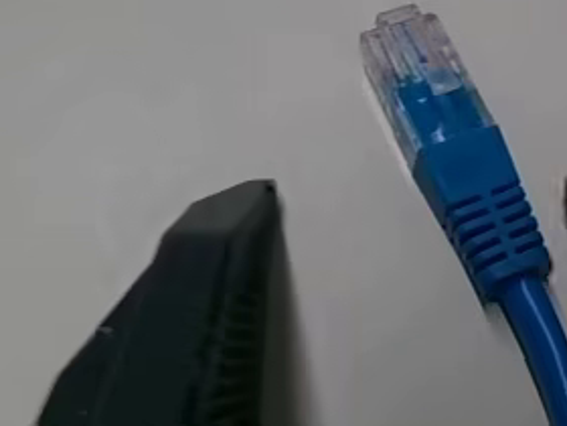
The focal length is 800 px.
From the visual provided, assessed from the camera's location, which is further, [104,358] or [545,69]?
[545,69]

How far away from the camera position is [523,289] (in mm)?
96

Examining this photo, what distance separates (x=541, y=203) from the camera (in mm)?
107

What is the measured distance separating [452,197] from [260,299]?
1.05 inches

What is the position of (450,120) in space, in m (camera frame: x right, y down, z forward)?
(0.022, -0.012, 0.102)

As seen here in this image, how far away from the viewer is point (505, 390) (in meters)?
0.096

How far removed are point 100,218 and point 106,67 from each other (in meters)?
0.025

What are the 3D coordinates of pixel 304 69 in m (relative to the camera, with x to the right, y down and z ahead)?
(0.003, -0.021, 0.119)

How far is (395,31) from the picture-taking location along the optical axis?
114 mm

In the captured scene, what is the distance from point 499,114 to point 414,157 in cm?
1.8

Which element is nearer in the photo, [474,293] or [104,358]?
[104,358]

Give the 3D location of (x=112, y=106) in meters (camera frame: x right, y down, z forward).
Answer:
(-0.025, -0.016, 0.117)

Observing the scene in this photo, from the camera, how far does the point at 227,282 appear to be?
0.078 m

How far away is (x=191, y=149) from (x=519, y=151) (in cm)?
4.6

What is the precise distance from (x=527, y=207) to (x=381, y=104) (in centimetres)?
2.8

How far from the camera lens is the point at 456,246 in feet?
0.333

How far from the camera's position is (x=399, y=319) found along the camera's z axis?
0.101m

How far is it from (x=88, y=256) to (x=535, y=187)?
0.061 metres

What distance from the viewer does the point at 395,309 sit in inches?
4.00

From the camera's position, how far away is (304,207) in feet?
0.357
